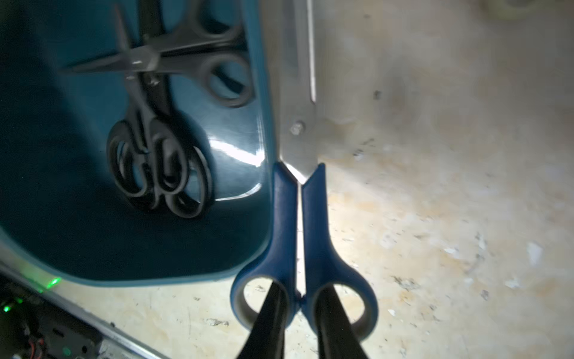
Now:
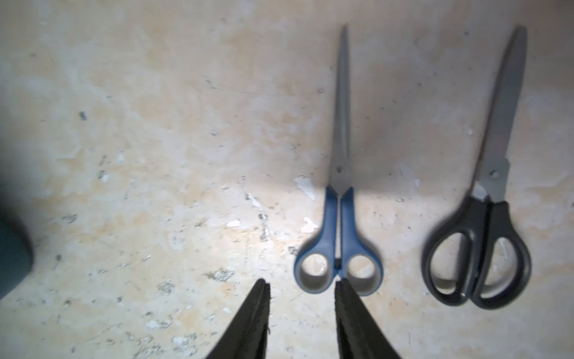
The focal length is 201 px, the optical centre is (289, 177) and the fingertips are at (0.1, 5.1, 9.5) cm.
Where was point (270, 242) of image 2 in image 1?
[470, 279]
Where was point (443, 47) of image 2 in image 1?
out of view
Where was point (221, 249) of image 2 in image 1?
[424, 265]
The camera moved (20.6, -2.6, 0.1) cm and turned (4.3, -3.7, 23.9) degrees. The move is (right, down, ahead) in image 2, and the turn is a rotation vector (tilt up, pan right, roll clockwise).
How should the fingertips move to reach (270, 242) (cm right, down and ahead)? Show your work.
Same point in image 1: (470, 279)
Lens distortion: small
Without the rotation = (470, 279) rotated by (-4.3, 3.7, -23.9) degrees = (533, 211)
Shift in x = 533 - 270 = 263 px
Pixels from centre = 533 - 289 = 244 px
Depth = (focal length * move right - pixels from centre * move ahead) / shift = (201 * 20.6 - 244 * 0.1) / 263 = (4140.6 - 24.4) / 263 = 4116.2 / 263 = 15.7 cm
Right of the camera: about -1.5 cm
Down from the camera: about 4.7 cm
From the fingertips = (right, down, depth) - fingertips = (-1.5, 4.7, 15.7) - (0.1, 5.1, 9.5) = (-1.6, -0.4, 6.2) cm
Between the fingers? no
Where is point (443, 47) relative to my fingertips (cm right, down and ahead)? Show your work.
Same point in image 1: out of view, so can't triangulate
Estimated depth: about 12.3 cm
Right of the camera: about 9.4 cm
Down from the camera: about -7.4 cm
From the fingertips = (right, down, depth) - fingertips = (9.4, -7.4, 12.3) - (0.1, 5.1, 9.5) = (9.3, -12.5, 2.8) cm
Between the fingers? no
